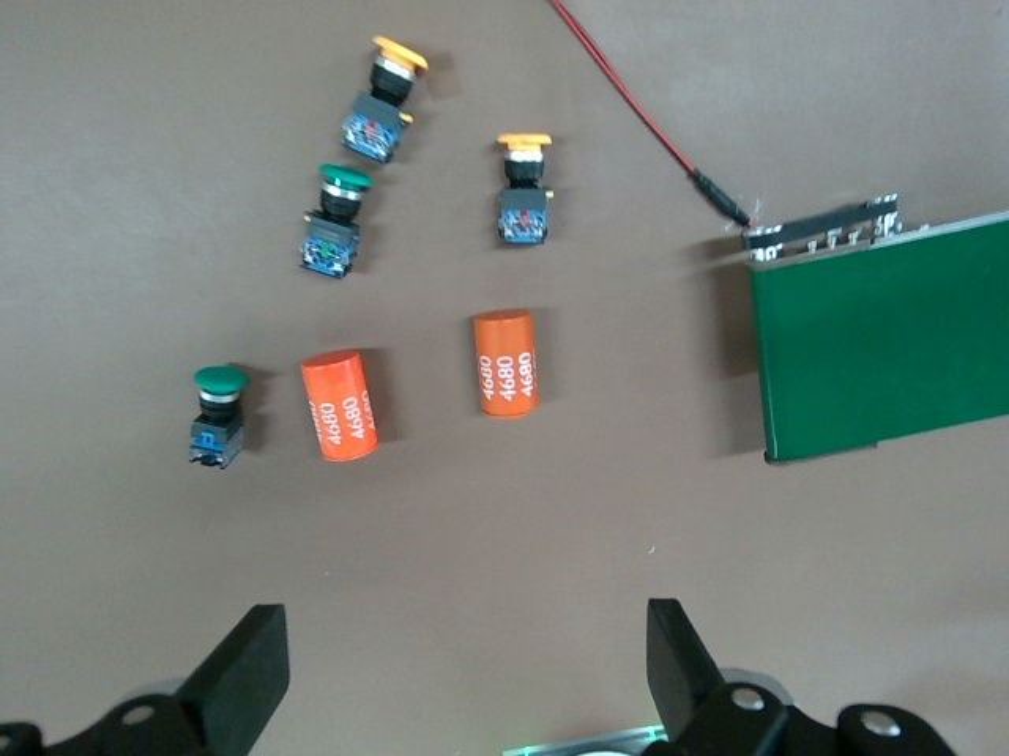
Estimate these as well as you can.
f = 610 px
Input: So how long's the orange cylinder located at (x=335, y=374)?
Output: ~8.5 centimetres.
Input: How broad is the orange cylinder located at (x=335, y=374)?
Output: ~4.5 centimetres.
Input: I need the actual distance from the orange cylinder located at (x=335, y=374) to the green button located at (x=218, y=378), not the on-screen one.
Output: ~9.6 centimetres.
